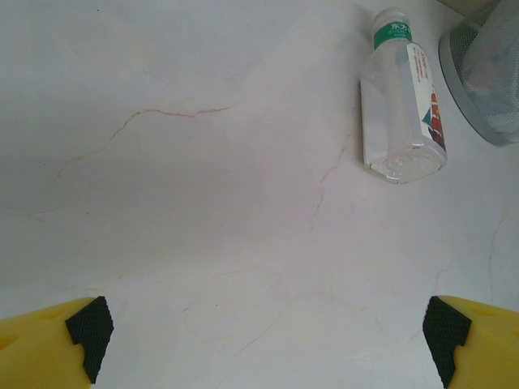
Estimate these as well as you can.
Give me the range from the camera to the bottle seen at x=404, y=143. I need it in millimeters. Roughly is fine. Tell me briefly.
Looks like 265 mm.
Are my finger tips less than 700 mm off from the white label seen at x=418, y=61? (yes/no)
yes
How much lateral travel brings the tool tip in line with the bottle (millimeters)? Roughly is fine. Tell me briefly.
Something like 118 mm to the right.
